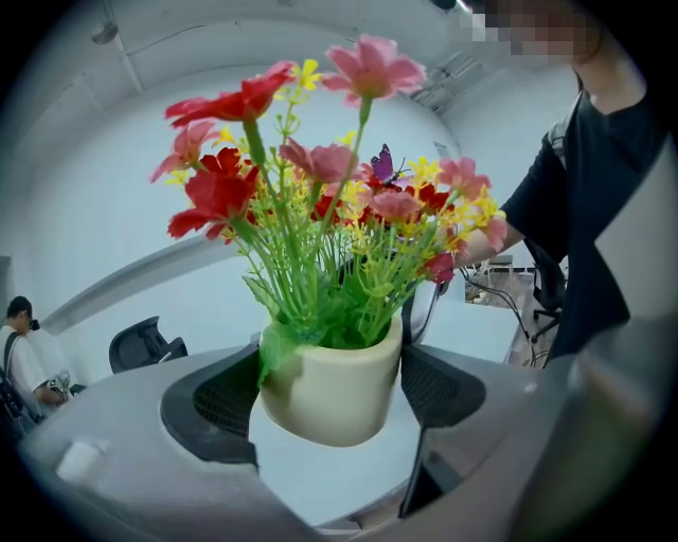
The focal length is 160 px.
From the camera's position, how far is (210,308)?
83.2 centimetres

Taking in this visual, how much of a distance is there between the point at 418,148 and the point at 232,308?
230.7cm

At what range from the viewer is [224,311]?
2.840 ft

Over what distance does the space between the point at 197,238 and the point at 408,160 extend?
185.7 centimetres

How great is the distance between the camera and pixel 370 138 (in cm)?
116.6

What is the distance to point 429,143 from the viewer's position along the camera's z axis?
154.8cm

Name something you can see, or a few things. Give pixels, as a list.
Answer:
- pot [329,387]

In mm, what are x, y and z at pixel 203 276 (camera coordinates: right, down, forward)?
(-818, 58, 826)

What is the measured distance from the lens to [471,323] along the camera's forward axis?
19.68 inches

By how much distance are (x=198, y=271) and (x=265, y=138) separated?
957 mm

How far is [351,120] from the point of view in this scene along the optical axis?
3.593ft

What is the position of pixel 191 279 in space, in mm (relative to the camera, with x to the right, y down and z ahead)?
(-898, 78, 792)

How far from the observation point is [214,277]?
2.800 ft

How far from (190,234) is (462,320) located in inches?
54.00

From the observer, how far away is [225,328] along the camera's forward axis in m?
0.86
